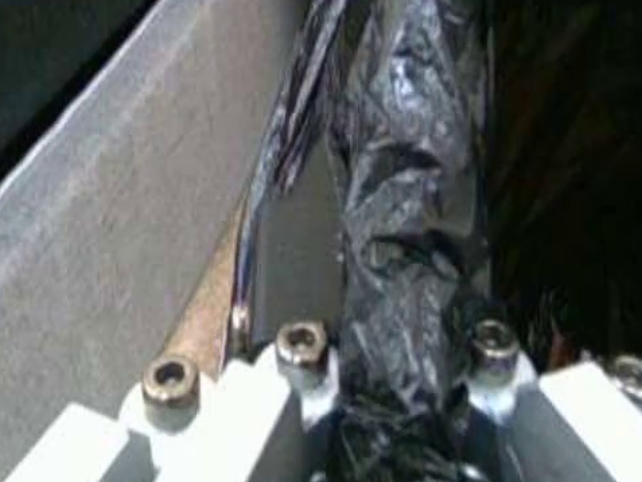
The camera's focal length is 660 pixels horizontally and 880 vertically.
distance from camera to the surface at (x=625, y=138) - 0.221 m
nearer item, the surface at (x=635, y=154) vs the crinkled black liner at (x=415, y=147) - The crinkled black liner at (x=415, y=147)
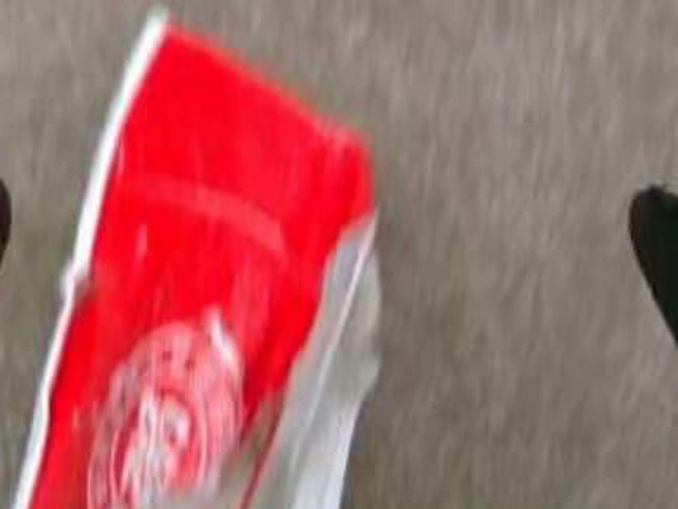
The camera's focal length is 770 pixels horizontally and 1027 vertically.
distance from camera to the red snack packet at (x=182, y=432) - 0.165 m
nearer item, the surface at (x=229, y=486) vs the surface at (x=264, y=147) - The surface at (x=229, y=486)
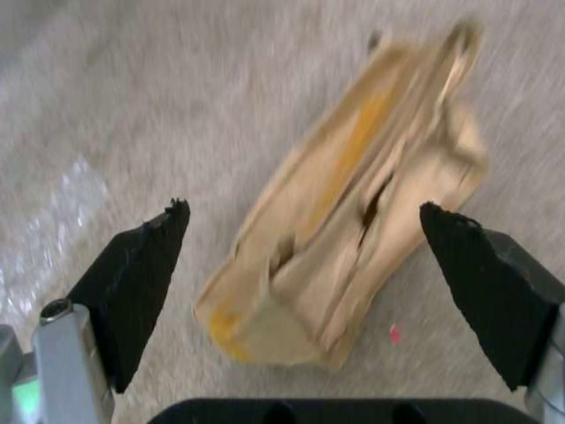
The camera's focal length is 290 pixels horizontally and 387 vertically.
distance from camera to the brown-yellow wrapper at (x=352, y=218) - 0.154 m
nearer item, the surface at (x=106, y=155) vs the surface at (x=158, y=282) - The surface at (x=158, y=282)
